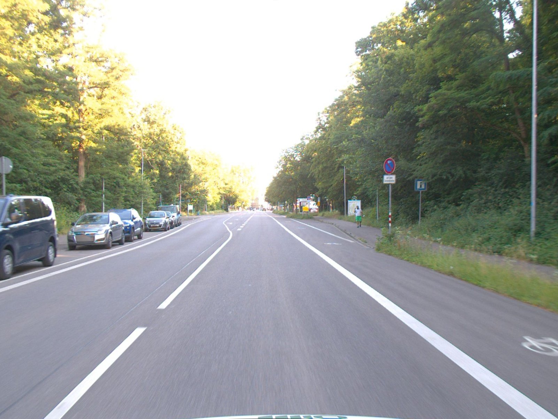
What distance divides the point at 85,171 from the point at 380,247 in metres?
30.3

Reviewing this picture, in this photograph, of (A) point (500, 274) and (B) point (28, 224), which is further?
(B) point (28, 224)

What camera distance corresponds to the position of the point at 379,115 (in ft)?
123

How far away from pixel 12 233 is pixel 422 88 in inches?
1100

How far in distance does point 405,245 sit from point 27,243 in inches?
464

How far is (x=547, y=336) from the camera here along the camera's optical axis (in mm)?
7349

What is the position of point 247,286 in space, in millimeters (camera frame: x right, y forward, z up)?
(-643, 11363, -1486)

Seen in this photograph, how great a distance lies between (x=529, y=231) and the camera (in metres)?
20.0

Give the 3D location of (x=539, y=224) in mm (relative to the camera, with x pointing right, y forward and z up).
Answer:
(9089, 19762, -509)

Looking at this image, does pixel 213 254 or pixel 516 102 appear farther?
pixel 516 102

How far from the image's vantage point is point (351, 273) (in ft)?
45.7

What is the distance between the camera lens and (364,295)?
1050 centimetres

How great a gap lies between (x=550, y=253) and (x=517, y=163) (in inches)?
401

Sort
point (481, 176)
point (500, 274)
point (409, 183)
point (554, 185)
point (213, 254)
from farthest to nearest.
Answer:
point (409, 183) > point (481, 176) > point (554, 185) > point (213, 254) > point (500, 274)

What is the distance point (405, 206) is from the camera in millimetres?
37390

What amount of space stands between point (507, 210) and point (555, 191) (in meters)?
2.08

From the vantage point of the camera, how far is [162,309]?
28.8ft

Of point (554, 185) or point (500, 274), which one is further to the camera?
point (554, 185)

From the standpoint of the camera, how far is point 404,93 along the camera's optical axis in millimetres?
33236

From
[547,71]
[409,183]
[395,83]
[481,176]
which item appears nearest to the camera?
[547,71]

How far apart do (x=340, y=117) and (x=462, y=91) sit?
4237 centimetres

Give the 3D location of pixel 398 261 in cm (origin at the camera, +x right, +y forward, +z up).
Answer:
(381, 1804, -157)

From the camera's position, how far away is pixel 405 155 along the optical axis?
3536cm
